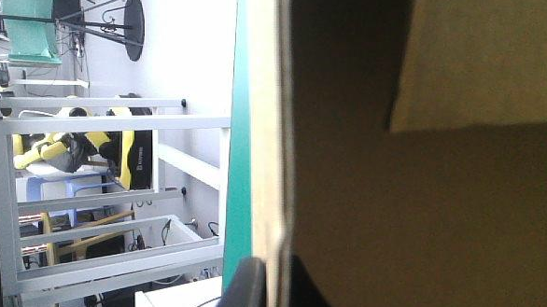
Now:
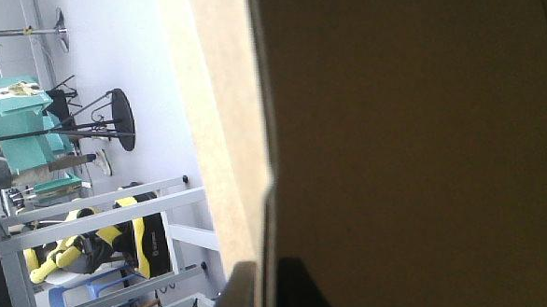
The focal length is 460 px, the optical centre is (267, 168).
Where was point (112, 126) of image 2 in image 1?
[121, 31]
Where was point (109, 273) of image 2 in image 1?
[90, 176]
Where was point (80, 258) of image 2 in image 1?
[65, 155]
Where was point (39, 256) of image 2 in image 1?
[25, 143]
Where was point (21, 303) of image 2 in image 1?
[2, 187]
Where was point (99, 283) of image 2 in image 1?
[78, 183]
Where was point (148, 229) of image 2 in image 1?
[137, 143]
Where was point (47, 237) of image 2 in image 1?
[37, 127]
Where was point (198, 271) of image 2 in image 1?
[177, 194]
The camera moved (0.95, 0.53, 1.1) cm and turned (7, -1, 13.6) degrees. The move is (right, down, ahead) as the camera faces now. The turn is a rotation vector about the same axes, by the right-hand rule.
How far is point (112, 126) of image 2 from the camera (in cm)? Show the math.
Same point in image 1: (121, 31)
Lens distortion: small
With the camera's turn undone = (121, 31) rotated by (-7, 1, -13.6) degrees = (112, 126)
Shift in x = 112 - 112 = 0 px, too small to triangulate
Depth by eye: about 403.3 cm
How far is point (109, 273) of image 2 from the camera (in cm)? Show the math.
Same point in image 1: (90, 176)
Lens distortion: small
With the camera's turn undone = (90, 176) rotated by (-7, 1, -13.6) degrees = (110, 273)
Shift in x = 110 - 109 = 1 px, too small to triangulate
Depth by eye: about 410.9 cm
